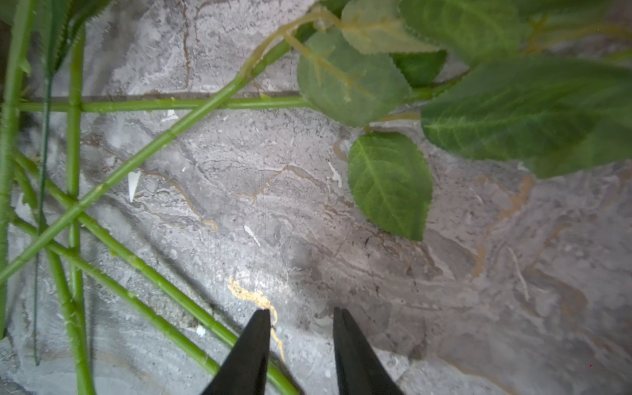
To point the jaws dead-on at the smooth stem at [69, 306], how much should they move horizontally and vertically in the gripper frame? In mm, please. 148mm to the left and 33mm down
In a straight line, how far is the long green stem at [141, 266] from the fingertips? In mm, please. 101mm
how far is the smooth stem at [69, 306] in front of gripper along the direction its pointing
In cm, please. 3.1cm
